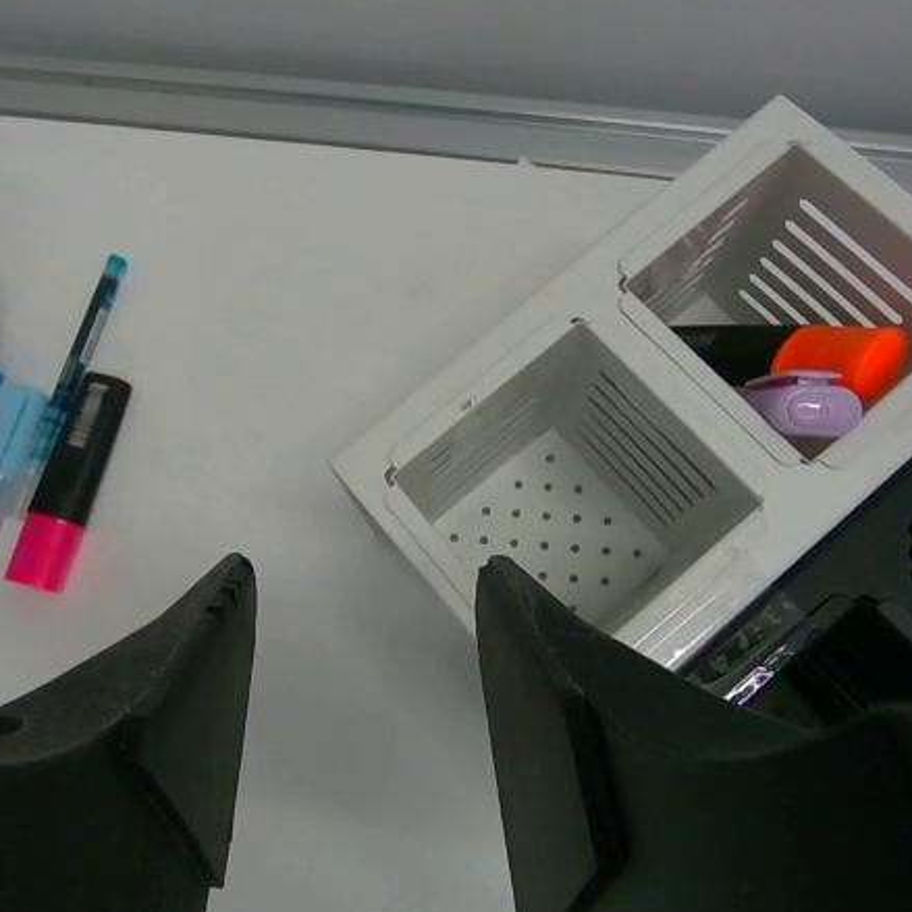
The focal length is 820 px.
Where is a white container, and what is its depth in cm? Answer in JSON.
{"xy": [580, 451], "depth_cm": 33.8}
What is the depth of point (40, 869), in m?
0.055
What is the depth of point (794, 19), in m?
0.382
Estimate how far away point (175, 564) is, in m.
0.371
